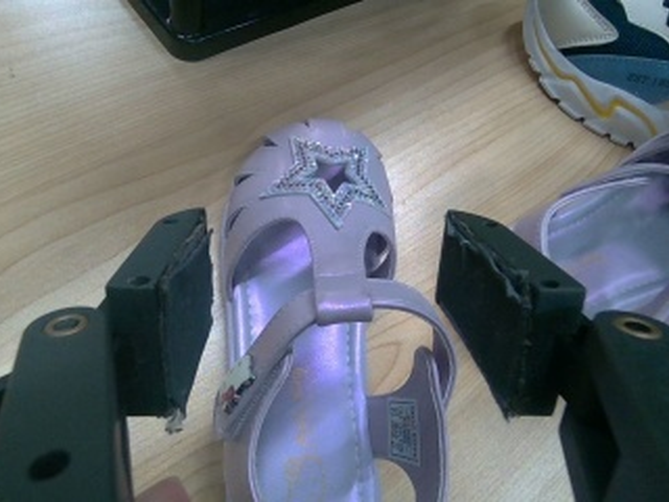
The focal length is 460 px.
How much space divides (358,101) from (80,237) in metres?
0.160

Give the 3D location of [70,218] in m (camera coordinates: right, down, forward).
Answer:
(-0.112, -0.014, 0.183)

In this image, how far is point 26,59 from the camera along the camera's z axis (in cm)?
21.0

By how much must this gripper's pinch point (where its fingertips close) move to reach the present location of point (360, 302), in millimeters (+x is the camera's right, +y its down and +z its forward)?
(6, 11, 7)

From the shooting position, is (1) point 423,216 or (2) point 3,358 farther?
(1) point 423,216

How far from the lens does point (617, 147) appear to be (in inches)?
11.61

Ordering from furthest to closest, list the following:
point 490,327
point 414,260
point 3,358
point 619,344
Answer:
point 414,260 → point 3,358 → point 490,327 → point 619,344

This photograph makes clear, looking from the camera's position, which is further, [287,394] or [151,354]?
[287,394]

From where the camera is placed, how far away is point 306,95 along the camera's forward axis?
247 mm

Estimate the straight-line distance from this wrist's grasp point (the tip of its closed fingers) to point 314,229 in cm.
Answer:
4.0

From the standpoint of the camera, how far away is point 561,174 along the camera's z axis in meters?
0.272

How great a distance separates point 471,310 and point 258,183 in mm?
100

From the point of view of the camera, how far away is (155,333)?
7.5cm

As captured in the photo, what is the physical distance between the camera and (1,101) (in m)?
0.197

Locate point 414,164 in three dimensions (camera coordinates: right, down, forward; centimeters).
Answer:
(4.2, -4.6, 24.6)

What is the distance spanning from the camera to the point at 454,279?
0.108 m

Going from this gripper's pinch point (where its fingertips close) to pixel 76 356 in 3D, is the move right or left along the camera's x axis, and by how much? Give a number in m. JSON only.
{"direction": "left", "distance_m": 0.038}

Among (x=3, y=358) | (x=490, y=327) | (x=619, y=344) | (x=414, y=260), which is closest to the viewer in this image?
(x=619, y=344)

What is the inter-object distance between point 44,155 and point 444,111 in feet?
0.692

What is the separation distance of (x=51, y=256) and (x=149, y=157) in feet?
0.203

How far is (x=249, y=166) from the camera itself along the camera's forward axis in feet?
0.604

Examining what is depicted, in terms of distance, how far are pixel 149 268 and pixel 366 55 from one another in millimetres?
234

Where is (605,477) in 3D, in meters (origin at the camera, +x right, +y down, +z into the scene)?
(0.038, 0.032, 0.067)

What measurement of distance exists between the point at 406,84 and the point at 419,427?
20.0 centimetres

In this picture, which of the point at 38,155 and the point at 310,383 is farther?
the point at 38,155

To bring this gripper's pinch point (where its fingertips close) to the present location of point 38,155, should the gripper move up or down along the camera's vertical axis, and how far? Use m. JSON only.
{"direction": "up", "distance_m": 0.045}

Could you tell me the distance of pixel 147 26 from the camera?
0.239 m
